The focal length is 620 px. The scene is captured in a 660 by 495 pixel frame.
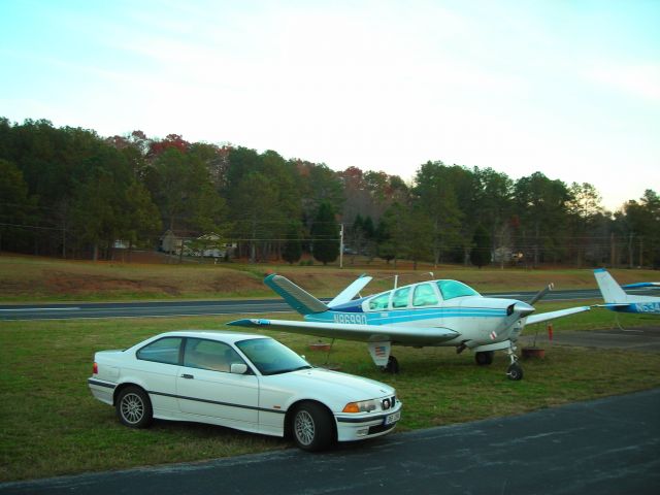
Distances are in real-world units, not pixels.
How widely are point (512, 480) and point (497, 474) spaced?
213 mm

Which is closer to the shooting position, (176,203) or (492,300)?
(492,300)

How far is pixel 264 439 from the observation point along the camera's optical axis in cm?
812

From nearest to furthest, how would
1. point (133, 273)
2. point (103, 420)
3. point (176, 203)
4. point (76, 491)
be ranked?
1. point (76, 491)
2. point (103, 420)
3. point (133, 273)
4. point (176, 203)

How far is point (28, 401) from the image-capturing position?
995cm

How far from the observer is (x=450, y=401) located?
10.7 meters

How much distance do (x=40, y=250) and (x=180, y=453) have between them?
7824cm

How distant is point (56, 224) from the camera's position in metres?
74.5

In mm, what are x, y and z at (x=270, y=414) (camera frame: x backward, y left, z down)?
(-7754, 744, 2090)

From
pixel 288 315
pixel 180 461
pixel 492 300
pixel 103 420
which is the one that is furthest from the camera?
pixel 288 315

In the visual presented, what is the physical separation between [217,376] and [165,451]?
1.14 metres

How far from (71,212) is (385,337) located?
63.3 metres

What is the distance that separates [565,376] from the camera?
1332 cm

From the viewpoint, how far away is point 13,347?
16156 mm

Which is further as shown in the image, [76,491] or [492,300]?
[492,300]

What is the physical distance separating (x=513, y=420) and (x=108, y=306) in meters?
28.4

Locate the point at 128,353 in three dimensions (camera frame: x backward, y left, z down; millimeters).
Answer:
(-9016, 2942, 1542)

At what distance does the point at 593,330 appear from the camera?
76.9 feet

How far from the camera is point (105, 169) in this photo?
227ft

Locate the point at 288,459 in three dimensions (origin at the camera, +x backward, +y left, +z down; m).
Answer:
(-7.23, 0.49, 2.48)

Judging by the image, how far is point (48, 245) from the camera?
7719 cm

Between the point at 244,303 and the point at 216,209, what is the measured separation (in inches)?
1252
